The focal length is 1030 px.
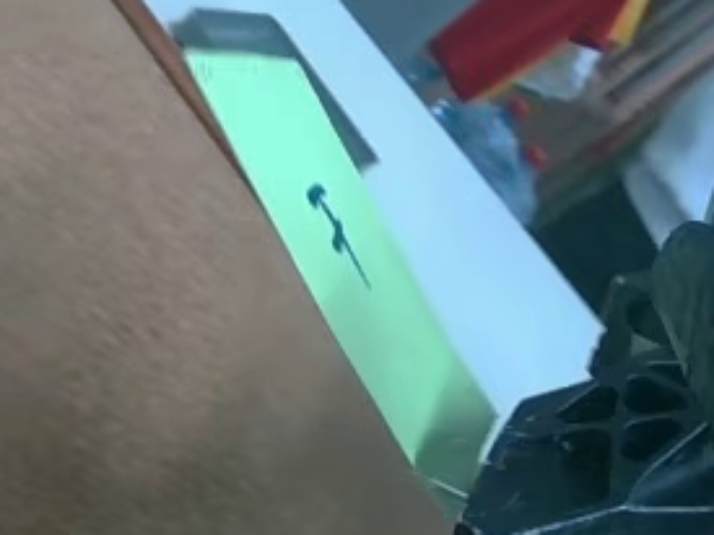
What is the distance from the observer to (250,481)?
25.6 centimetres

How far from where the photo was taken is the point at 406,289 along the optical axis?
0.420 meters

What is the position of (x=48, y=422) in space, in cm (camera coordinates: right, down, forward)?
(-6.4, 3.2, 20.9)

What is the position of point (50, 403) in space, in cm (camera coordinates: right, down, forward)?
(-6.4, 2.9, 21.2)

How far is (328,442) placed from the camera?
0.299m

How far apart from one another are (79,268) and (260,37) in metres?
0.249

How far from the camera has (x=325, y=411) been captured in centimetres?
30.8

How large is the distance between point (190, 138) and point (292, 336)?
79 millimetres

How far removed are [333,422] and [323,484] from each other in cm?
2.7

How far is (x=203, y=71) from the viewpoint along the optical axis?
0.377 meters

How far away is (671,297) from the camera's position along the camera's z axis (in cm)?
11.0

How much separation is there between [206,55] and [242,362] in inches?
6.16

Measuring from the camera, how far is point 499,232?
2.422ft

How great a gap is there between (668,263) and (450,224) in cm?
48.3

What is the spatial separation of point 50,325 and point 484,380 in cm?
28.0

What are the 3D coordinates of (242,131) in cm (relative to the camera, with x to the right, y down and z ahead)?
(-4.2, -4.9, 36.8)

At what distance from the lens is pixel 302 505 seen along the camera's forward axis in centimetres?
26.9

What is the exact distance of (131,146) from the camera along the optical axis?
30.6 cm
